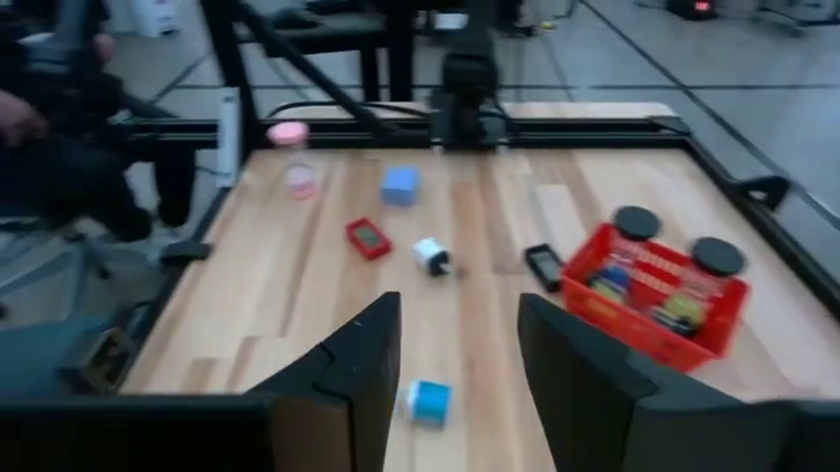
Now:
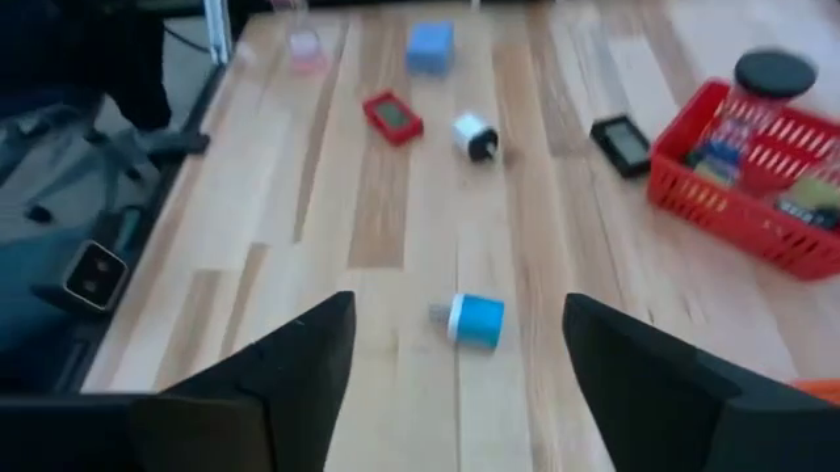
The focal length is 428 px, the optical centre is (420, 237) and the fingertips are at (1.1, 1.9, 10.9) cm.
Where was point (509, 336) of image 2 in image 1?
[455, 413]
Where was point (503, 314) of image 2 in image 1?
[450, 395]
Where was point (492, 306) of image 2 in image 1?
[441, 389]
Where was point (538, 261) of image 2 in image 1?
[481, 356]
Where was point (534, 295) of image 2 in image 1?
[476, 383]
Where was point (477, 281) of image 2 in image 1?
[430, 370]
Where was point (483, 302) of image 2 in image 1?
[435, 386]
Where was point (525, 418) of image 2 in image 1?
out of view
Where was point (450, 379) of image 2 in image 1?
[408, 452]
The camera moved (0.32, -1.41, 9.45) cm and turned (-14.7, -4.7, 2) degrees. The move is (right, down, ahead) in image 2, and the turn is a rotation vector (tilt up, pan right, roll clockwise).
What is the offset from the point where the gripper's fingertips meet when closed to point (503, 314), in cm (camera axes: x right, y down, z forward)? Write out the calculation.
Same point in image 1: (450, 395)
Lens distortion: small
With the camera's turn undone = (450, 395) rotated by (14.7, 4.7, -2) degrees = (486, 278)
Disparity in y = 278 - 314 = -36 px
Pixels from centre = 278 - 237 = 41 px
Depth = (focal length * move down - pixels from centre * move ahead) / disparity = (428 * (-1.41) - 41 * 9.45) / (-36) = (-603.48 - 387.45) / (-36) = -990.93 / (-36) = 27.5 cm
Right of the camera = (x - centre x) * depth / focal length = (503 - 420) * 27.5 / 428 = 5.3 cm
Down from the camera = (y - centre y) * depth / focal length = (314 - 237) * 27.5 / 428 = 4.9 cm
From the fingertips = (right, down, depth) - fingertips = (5.3, 4.9, 27.5) - (1.1, 1.9, 10.9) = (4.2, 3.0, 16.6) cm
Between the fingers? no
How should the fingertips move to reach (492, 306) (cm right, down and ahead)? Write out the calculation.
Same point in image 1: (441, 389)
Lens distortion: small
With the camera's turn undone = (441, 389) rotated by (14.7, 4.7, -2) degrees = (478, 273)
Disparity in y = 273 - 306 = -33 px
Pixels from centre = 273 - 237 = 36 px
Depth = (focal length * move down - pixels from centre * move ahead) / disparity = (428 * (-1.41) - 36 * 9.45) / (-33) = (-603.48 - 340.2) / (-33) = -943.68 / (-33) = 28.6 cm
Right of the camera = (x - centre x) * depth / focal length = (492 - 420) * 28.6 / 428 = 4.8 cm
Down from the camera = (y - centre y) * depth / focal length = (306 - 237) * 28.6 / 428 = 4.6 cm
From the fingertips = (right, down, depth) - fingertips = (4.8, 4.6, 28.6) - (1.1, 1.9, 10.9) = (3.7, 2.7, 17.7) cm
Between the fingers? no
